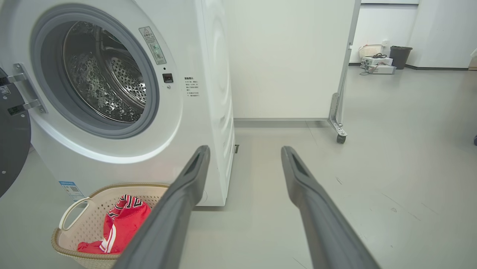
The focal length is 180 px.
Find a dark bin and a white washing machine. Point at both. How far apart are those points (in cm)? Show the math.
Dark bin: at (400, 51), depth ~ 245.6 cm
White washing machine: at (120, 61), depth ~ 62.2 cm
Offset across the image ~ 286.7 cm
Depth offset = 245.6 - 62.2 = 183.4 cm
Total distance = sqrt(offset across the image**2 + depth offset**2) = sqrt(286.7**2 + 183.4**2) = 340.3 cm
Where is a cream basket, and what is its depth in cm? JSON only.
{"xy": [83, 231], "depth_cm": 46.3}
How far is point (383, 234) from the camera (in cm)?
49.5
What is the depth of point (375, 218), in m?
0.539
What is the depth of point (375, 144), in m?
0.875
